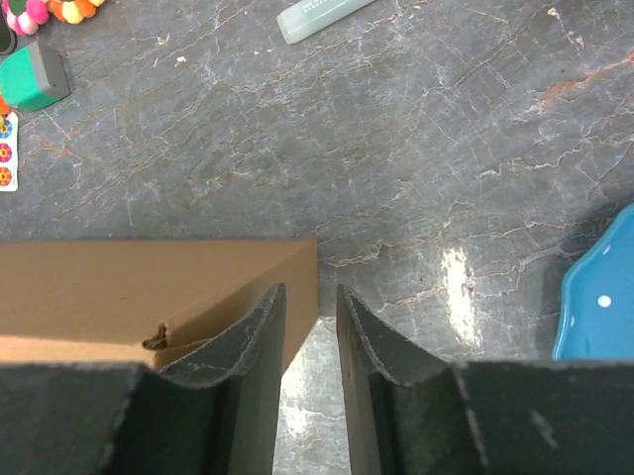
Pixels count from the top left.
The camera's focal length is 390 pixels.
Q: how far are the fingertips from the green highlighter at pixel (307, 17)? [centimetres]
Distance from the claw tips to the green highlighter at pixel (307, 17) is estimated at 21.4 centimetres.

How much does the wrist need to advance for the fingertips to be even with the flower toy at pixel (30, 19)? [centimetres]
Projected onto the approach axis, the distance from the fingertips to the flower toy at pixel (30, 19) comes to 26.6 centimetres.

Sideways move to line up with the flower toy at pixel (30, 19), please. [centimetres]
To be in line with the flower toy at pixel (30, 19), the fingertips should slide 23.3 centimetres left.

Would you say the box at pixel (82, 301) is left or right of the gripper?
To line up with the box at pixel (82, 301), the gripper must shift left.

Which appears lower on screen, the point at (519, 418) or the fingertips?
The point at (519, 418) is lower in the photo.

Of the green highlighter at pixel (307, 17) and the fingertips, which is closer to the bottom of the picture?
The fingertips are nearer the bottom of the picture than the green highlighter at pixel (307, 17).

